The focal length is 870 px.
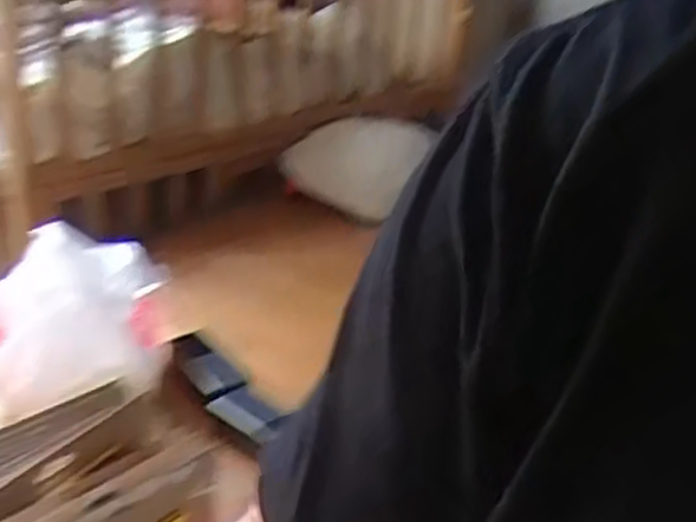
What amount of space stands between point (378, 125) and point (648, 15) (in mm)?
1601

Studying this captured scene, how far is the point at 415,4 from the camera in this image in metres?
1.826

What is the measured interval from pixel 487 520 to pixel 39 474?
475 millimetres

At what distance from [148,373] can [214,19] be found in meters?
0.668

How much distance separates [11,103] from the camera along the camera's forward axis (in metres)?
1.148

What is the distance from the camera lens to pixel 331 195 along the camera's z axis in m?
1.788

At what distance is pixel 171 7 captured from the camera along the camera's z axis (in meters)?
1.549

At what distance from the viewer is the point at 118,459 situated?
2.170 feet

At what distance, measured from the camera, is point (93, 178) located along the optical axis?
136.8cm

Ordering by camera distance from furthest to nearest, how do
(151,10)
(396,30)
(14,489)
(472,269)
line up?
1. (396,30)
2. (151,10)
3. (14,489)
4. (472,269)

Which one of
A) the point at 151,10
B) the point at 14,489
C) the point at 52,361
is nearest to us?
the point at 14,489

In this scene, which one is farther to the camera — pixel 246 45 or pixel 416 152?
pixel 416 152

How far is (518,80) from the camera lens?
25.3 centimetres

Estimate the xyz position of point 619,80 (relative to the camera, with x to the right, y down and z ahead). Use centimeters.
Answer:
(7.1, -4.7, 23.1)

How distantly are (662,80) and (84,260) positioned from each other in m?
0.854

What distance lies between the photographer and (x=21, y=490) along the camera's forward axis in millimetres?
627

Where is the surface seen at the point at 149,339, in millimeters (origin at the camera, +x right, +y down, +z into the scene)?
(-238, 94, 1031)

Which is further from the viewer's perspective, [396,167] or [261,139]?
[396,167]

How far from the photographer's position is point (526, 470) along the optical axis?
0.804ft

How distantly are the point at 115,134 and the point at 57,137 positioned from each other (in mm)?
106

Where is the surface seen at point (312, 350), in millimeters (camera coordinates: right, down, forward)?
(-49, 123, 1194)

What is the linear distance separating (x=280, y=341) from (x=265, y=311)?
47 mm

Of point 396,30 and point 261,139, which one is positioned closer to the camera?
point 261,139
